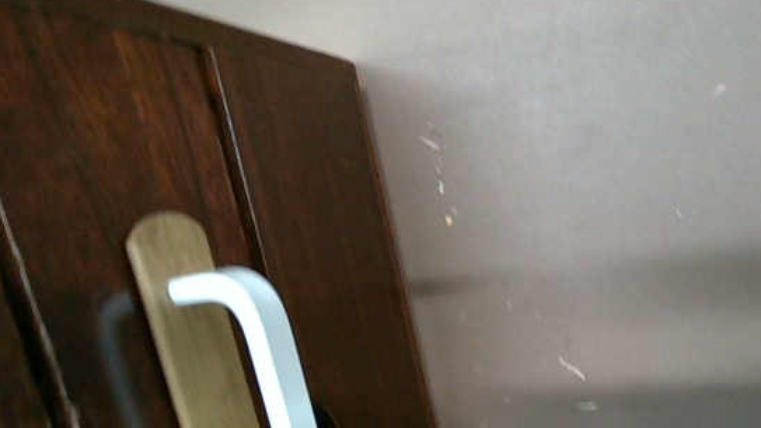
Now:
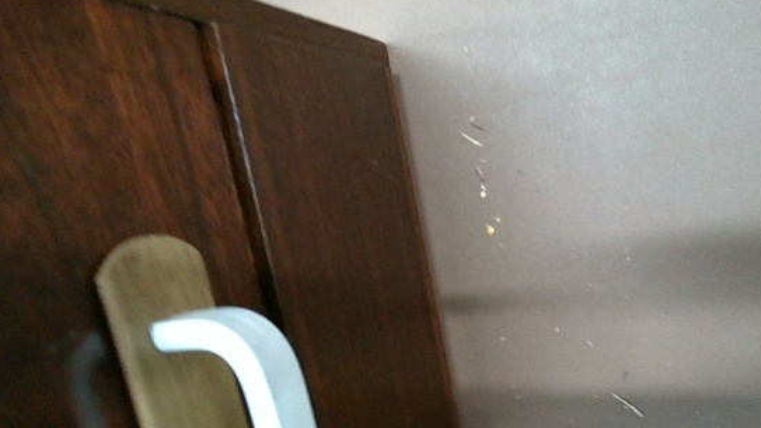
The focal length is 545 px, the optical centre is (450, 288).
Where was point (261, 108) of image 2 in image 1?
[249, 116]
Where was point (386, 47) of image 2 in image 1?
[354, 65]
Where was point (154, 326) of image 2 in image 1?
[171, 282]
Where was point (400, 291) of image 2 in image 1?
[370, 274]
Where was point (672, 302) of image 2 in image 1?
[604, 276]
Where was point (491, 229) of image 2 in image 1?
[449, 220]
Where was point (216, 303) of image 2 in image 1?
[217, 267]
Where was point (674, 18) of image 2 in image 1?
[592, 38]
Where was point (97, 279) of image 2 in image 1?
[127, 245]
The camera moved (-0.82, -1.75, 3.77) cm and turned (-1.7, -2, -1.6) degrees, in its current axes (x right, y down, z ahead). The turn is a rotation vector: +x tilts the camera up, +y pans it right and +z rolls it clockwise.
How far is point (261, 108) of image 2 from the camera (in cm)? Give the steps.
Same point in image 1: (249, 116)
Lens distortion: small
Corrected for the turn = (249, 116) rotated by (1.7, 2, 1.6) degrees = (274, 95)
Parallax in x = 274 - 261 = 13 px
Pixels from centre = 274 - 450 = -176 px
Depth = (focal length * move right - pixels from centre * move ahead) / parallax = (545 * (-0.82) - (-176) * 3.77) / 13 = (-446.9 - (-663.52)) / 13 = 216.62 / 13 = 16.7 cm
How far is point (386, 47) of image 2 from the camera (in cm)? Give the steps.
Same point in image 1: (354, 65)
Lens distortion: small
Corrected for the turn = (354, 65) rotated by (1.7, 2, 1.6) degrees = (379, 45)
Parallax in x = 379 - 386 = -7 px, too small to triangulate
Estimated depth ~ 25.5 cm
